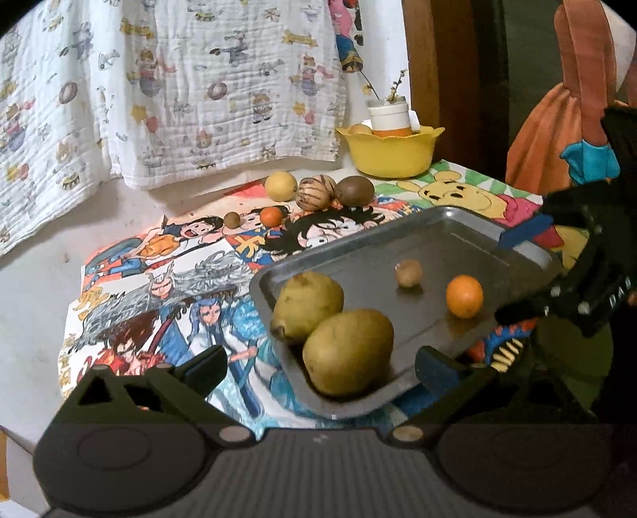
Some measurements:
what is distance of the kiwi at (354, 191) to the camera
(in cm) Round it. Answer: 44 cm
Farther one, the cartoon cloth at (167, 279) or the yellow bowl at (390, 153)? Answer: the yellow bowl
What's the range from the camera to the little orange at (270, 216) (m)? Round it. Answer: 0.42 m
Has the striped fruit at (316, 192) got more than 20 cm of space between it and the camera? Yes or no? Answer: yes
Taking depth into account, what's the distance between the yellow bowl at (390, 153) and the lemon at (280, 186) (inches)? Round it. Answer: 8 in
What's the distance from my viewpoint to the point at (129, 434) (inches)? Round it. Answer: 2 in
